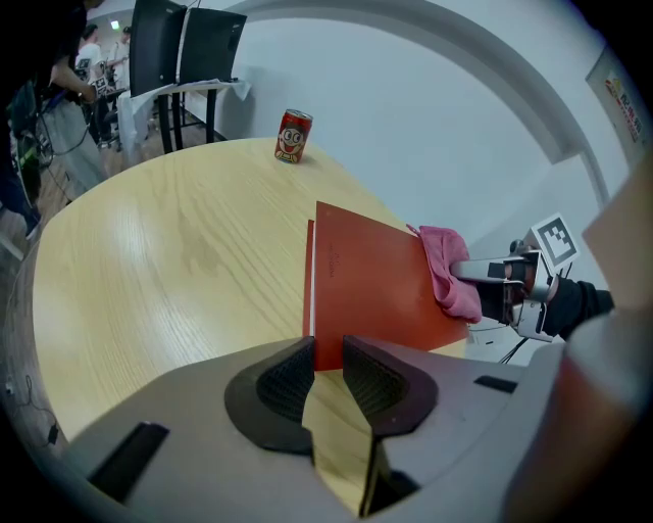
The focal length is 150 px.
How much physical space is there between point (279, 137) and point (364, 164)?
27.53 inches

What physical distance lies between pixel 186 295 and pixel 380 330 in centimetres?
17.3

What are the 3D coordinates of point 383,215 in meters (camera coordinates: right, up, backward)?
(0.113, 0.092, -0.296)

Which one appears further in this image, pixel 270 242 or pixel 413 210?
pixel 413 210

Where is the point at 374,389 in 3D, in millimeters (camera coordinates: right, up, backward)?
(28, -75, -72)

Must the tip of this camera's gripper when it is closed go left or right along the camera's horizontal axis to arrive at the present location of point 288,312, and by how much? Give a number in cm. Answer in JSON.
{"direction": "left", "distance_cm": 4.3}

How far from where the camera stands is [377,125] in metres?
0.618

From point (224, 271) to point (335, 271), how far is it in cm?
10.2

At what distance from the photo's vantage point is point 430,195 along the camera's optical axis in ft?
2.131

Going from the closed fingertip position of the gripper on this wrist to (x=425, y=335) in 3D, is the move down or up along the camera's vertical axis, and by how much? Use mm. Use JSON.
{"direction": "down", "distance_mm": 30}

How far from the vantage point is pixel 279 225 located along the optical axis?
0.580 feet

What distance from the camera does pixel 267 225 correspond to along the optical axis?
170mm

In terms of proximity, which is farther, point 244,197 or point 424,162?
point 424,162

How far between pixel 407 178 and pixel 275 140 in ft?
2.173

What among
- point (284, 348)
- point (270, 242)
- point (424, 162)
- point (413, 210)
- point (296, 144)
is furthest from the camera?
point (413, 210)

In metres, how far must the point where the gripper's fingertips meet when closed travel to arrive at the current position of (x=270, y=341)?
0.056

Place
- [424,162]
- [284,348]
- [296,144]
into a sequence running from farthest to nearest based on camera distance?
[424,162] → [296,144] → [284,348]

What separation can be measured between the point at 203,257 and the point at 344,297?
137 mm

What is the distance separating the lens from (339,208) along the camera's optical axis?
17.8 cm

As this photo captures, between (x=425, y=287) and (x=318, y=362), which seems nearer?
(x=318, y=362)

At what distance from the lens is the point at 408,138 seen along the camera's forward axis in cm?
56.0

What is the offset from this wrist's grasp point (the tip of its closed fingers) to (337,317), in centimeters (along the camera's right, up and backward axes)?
(0.0, 0.7, -1.2)

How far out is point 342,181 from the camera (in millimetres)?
299

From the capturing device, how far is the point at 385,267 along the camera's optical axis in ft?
0.516

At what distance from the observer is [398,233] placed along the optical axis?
7.83 inches

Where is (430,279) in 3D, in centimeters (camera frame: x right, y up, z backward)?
(14.5, -2.7, -19.3)

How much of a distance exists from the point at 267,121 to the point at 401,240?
1.427m
